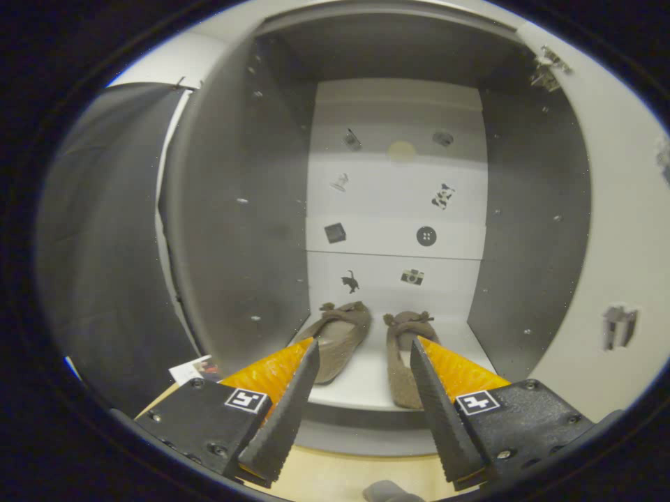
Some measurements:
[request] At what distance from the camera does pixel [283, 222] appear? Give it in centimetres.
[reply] 35.1 centimetres
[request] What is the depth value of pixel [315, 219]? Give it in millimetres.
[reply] 440 millimetres
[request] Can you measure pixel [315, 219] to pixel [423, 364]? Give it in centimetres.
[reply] 37.2 centimetres
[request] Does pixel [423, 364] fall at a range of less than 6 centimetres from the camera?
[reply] no
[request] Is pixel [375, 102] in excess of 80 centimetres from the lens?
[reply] no
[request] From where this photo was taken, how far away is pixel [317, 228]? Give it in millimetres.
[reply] 442 millimetres
